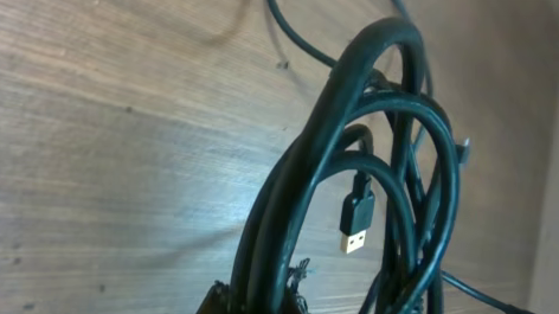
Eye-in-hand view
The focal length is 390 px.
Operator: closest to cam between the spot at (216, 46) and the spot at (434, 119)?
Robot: spot at (434, 119)
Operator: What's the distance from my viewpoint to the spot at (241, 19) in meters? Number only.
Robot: 0.261
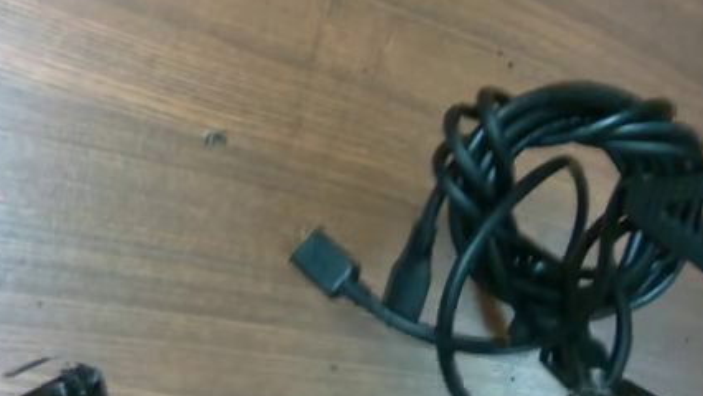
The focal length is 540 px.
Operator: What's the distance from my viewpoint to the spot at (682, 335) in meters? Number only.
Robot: 0.363
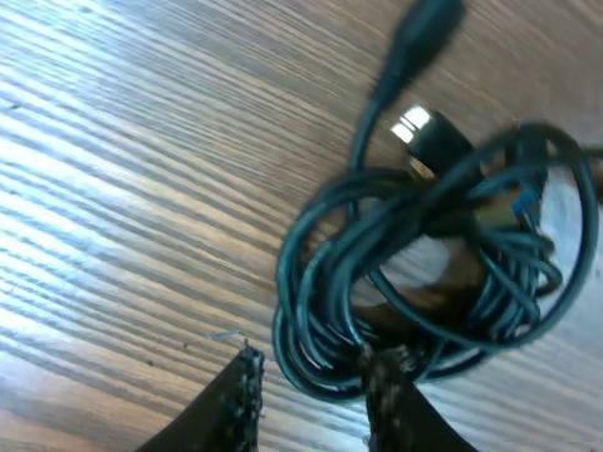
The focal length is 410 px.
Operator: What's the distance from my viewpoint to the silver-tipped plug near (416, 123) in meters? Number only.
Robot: 0.161
